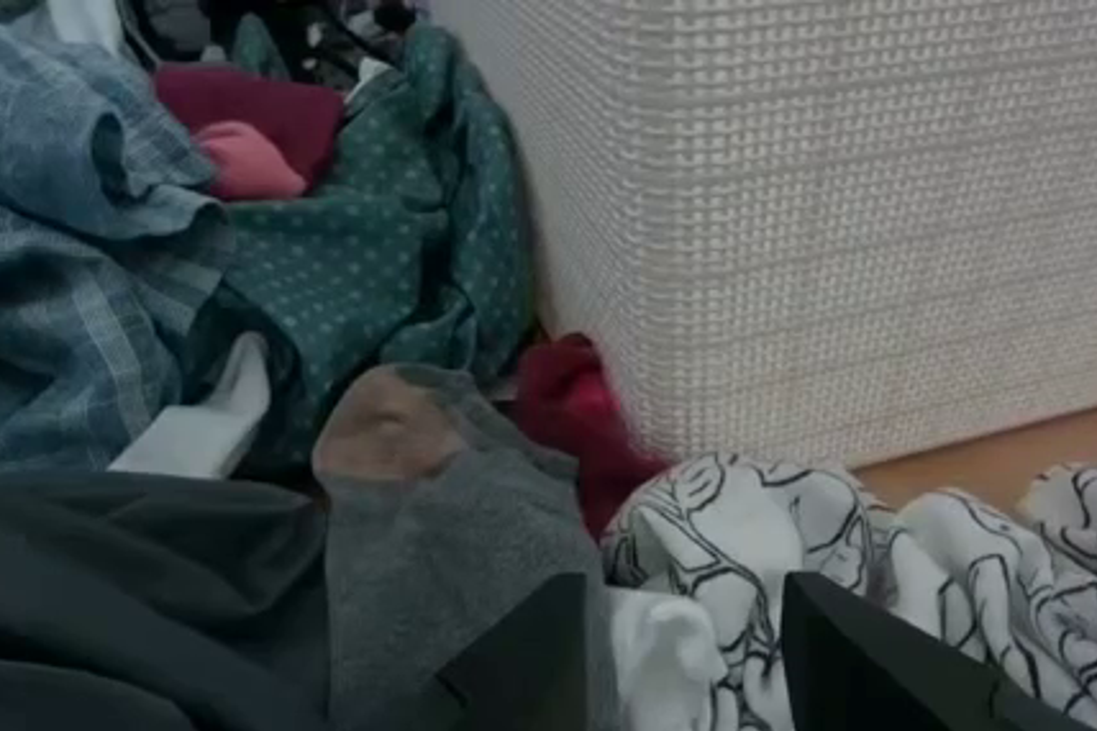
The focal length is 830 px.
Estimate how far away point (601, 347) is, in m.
0.289
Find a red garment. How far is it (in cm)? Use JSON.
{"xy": [208, 93], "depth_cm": 32.3}
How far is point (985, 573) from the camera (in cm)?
20.3
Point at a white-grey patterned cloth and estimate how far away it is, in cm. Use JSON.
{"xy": [3, 247], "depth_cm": 22.6}
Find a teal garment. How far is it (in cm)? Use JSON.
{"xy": [380, 265], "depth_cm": 30.0}
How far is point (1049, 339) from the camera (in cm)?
29.5
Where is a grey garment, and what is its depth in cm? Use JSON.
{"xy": [454, 516], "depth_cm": 22.8}
